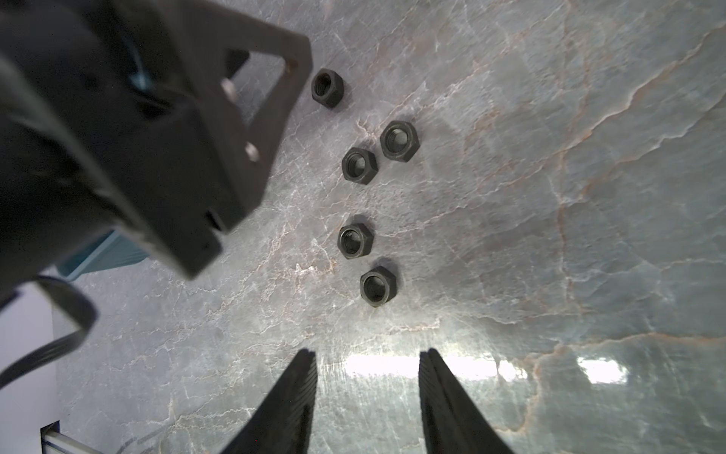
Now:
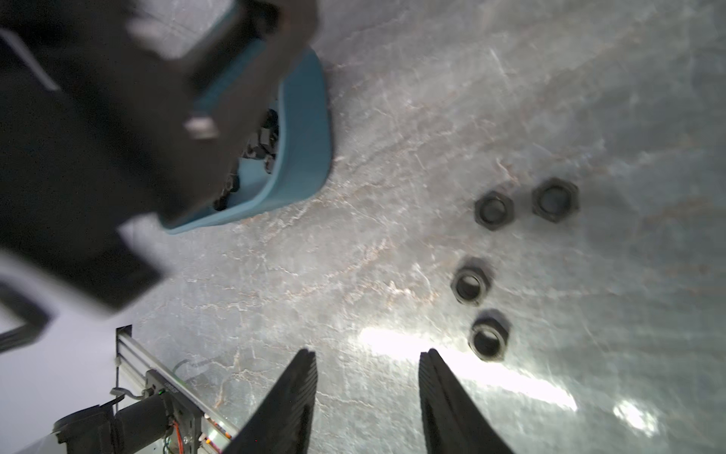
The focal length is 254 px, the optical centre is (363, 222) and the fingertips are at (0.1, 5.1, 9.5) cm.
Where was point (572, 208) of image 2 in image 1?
[412, 144]
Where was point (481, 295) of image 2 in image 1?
[363, 247]
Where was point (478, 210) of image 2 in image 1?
[347, 169]
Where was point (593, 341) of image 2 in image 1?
[456, 256]
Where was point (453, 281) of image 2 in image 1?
[340, 242]
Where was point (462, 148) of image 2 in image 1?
[329, 121]
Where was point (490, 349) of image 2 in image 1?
[378, 294]
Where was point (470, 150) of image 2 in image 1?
[336, 121]
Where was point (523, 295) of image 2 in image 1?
[399, 235]
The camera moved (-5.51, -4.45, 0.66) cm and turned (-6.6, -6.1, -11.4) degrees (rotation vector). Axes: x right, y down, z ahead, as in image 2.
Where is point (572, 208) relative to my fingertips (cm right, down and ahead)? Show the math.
Match in image 1: (412, 144)
Lens distortion: small
Without the rotation = (412, 144) rotated by (6.6, 6.1, 11.4) degrees = (462, 123)
Parallax in x = 462 - 572 = -110 px
Pixels from centre = 462 - 363 = 99 px
Depth = (focal length · move right - pixels from centre · move ahead) / parallax = (254 · (-5.51) - 99 · 0.66) / (-110) = (-1399.54 - 65.34) / (-110) = -1464.88 / (-110) = 13.3 cm
Right of the camera = (x - centre x) · depth / focal length = (572 - 363) · 13.3 / 254 = 10.9 cm
Down from the camera = (y - centre y) · depth / focal length = (208 - 222) · 13.3 / 254 = -0.7 cm
From the fingertips = (right, down, depth) - fingertips = (10.9, -0.7, 13.3) - (0.1, 5.1, 9.5) = (10.8, -5.8, 3.8) cm
Between the fingers? no
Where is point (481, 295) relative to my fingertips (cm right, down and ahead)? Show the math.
Match in image 1: (363, 247)
Lens distortion: small
Without the rotation = (363, 247) rotated by (6.6, 6.1, 11.4) degrees = (388, 220)
Parallax in x = 388 - 481 = -93 px
Pixels from centre = 388 - 363 = 25 px
Depth = (focal length · move right - pixels from centre · move ahead) / parallax = (254 · (-5.51) - 25 · 0.66) / (-93) = (-1399.54 - 16.5) / (-93) = -1416.04 / (-93) = 15.2 cm
Right of the camera ≈ 7.1 cm
Down from the camera ≈ 4.1 cm
From the fingertips = (right, down, depth) - fingertips = (7.1, 4.1, 15.2) - (0.1, 5.1, 9.5) = (7.0, -1.0, 5.7) cm
Between the fingers? no
